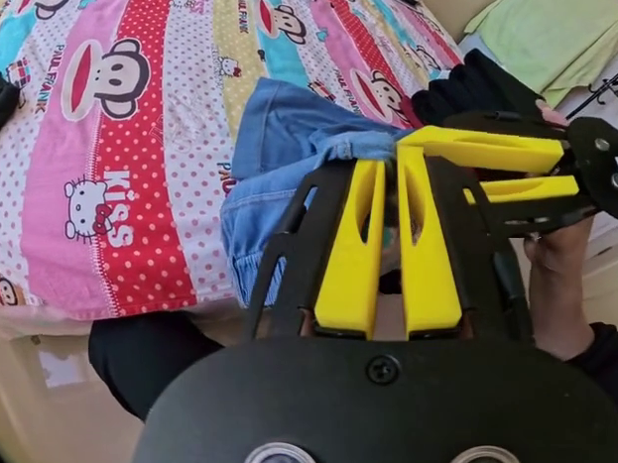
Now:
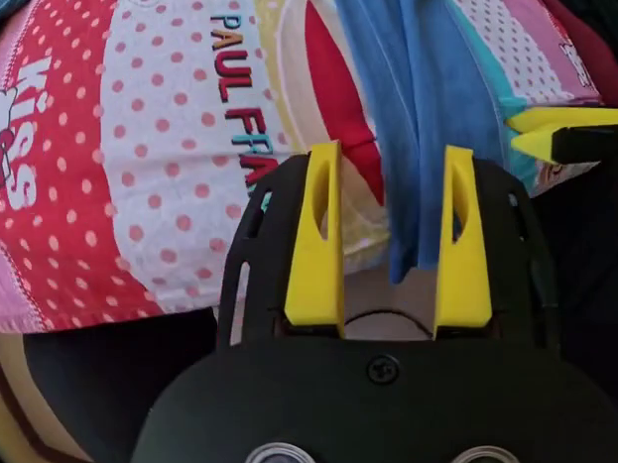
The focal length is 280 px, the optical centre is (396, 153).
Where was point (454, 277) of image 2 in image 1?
moved
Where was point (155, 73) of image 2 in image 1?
[196, 190]
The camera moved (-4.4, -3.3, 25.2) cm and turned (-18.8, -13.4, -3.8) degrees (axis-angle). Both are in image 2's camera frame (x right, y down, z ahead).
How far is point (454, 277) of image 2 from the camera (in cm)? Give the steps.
Same point in image 1: it moved, so can't triangulate
Estimated depth ≈ 7.1 cm
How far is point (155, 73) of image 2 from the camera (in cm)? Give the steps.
Same point in image 1: (196, 190)
Lens distortion: too large to triangulate
Estimated depth ≈ 13.2 cm
